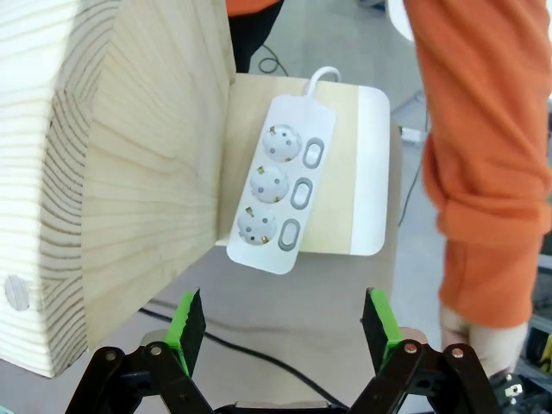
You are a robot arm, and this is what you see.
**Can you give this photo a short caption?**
Power strip beside a wooden block

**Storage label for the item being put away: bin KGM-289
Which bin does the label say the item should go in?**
KGM-289

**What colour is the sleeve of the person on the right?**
Orange

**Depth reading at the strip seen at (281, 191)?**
30.4 centimeters, roughly.

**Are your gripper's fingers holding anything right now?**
No, they're empty

